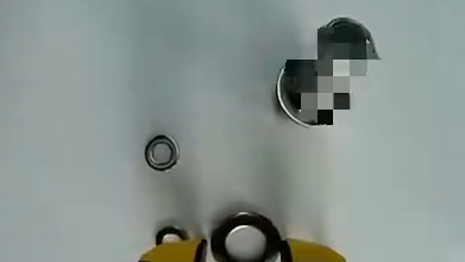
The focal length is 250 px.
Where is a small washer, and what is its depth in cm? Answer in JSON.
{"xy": [163, 153], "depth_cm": 13.4}
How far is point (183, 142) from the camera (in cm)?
13.5
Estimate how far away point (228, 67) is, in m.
0.14
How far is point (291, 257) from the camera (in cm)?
9.1
